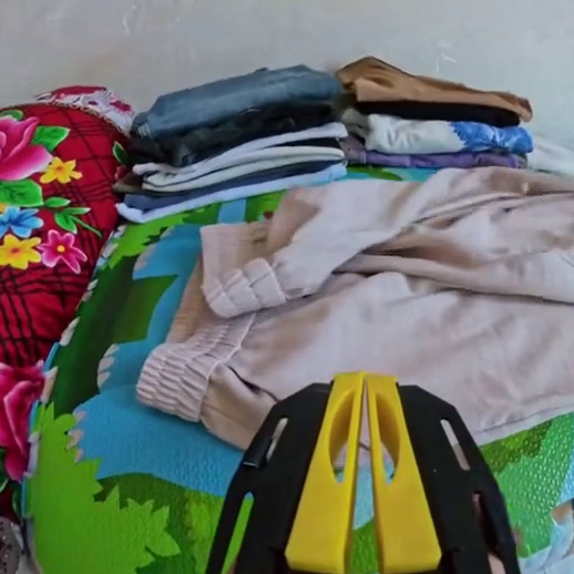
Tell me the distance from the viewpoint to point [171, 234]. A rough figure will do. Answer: 0.51m
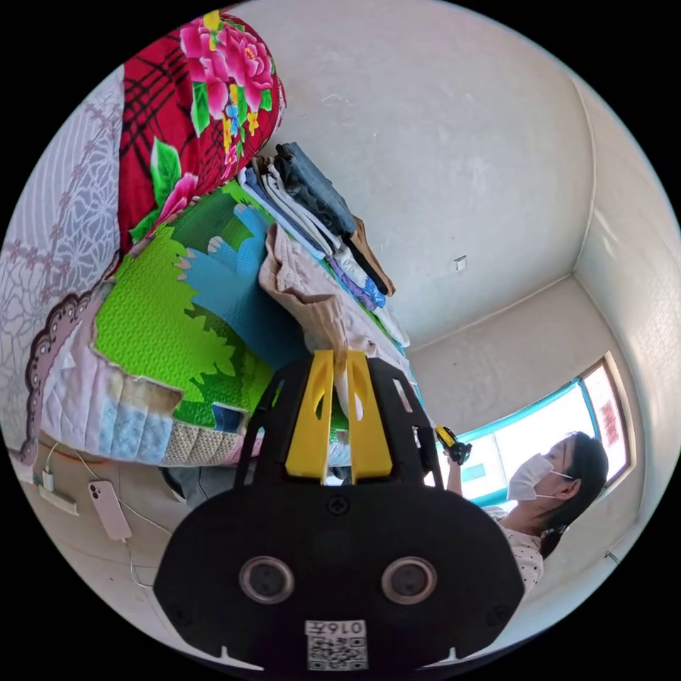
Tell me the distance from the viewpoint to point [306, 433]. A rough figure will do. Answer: 0.07m
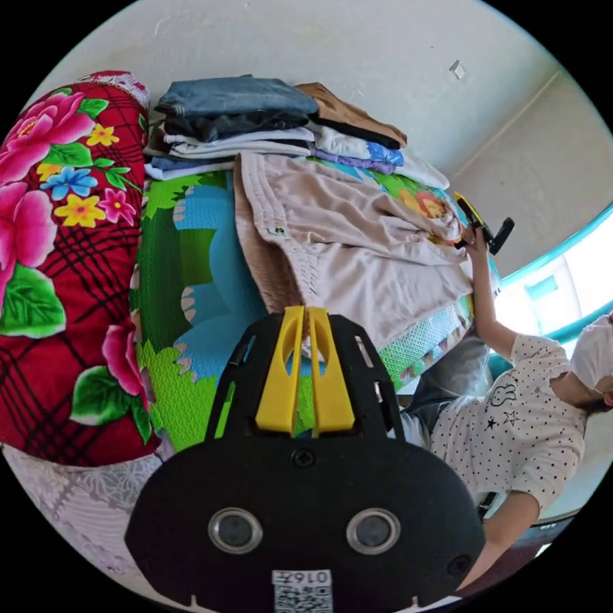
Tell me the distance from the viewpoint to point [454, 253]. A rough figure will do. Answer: 0.57m
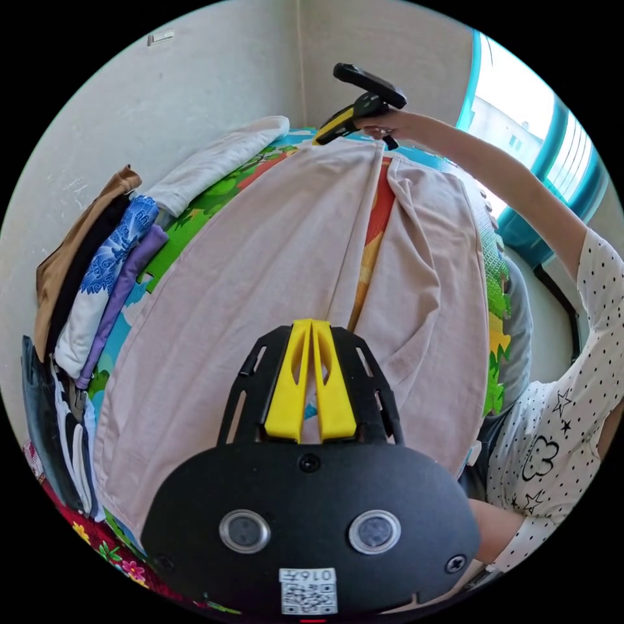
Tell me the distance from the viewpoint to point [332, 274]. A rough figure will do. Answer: 0.24m
